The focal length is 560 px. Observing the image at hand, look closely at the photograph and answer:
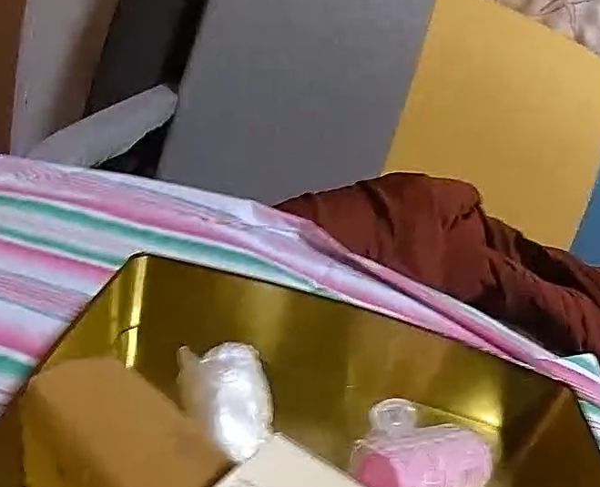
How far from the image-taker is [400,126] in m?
0.96

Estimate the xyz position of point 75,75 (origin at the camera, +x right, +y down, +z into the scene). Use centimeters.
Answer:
(-52.4, -44.6, 126.9)

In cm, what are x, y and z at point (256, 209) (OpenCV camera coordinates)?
(-3.8, -3.0, 50.2)

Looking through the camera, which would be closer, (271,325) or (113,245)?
(271,325)

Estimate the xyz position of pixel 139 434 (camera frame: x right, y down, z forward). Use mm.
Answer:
(-57, 66, 183)

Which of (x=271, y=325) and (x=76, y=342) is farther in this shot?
(x=271, y=325)

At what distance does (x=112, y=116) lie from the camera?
779 mm

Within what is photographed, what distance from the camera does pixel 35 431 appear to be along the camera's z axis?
7.29 inches

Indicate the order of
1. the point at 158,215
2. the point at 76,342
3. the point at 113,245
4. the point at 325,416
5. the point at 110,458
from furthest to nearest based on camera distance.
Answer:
the point at 158,215 > the point at 113,245 > the point at 325,416 > the point at 76,342 > the point at 110,458

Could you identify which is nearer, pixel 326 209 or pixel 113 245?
pixel 113 245

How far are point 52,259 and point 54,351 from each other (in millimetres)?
176

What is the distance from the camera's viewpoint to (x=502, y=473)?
0.30 metres

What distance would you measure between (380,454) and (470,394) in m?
0.11

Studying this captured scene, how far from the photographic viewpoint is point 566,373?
1.382 feet

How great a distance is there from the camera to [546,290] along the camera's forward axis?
574 millimetres

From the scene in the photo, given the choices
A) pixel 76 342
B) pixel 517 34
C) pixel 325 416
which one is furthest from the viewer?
pixel 517 34

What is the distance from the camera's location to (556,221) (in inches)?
38.17

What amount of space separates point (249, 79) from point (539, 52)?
52.9 cm

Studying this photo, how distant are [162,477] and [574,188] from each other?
0.98 meters

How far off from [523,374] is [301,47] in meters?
0.78

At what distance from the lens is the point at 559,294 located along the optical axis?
0.58m

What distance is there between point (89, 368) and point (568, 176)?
38.06 inches

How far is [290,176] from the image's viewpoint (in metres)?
0.99
